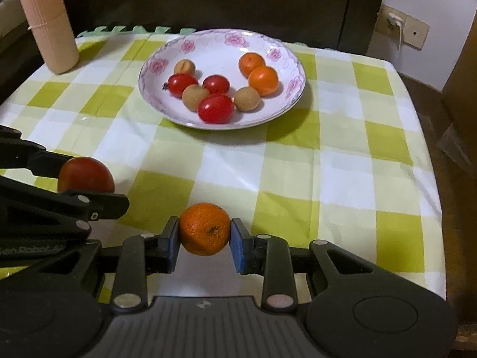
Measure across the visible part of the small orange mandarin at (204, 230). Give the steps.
True span ≈ 2.9 cm
Opposite edges: (204, 256), (205, 202)
Span in the image = √((205 − 204)² + (256 − 202)²) = 54 px
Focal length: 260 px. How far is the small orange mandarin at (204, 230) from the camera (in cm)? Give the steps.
Distance from the camera = focal length × true span ÷ span in the image = 260 × 2.9 ÷ 54 = 14.0 cm
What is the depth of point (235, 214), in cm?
21.2
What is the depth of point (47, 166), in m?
0.17
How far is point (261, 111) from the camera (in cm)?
26.1
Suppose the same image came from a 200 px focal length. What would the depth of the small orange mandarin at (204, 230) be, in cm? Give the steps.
Distance from the camera = focal length × true span ÷ span in the image = 200 × 2.9 ÷ 54 = 10.7 cm
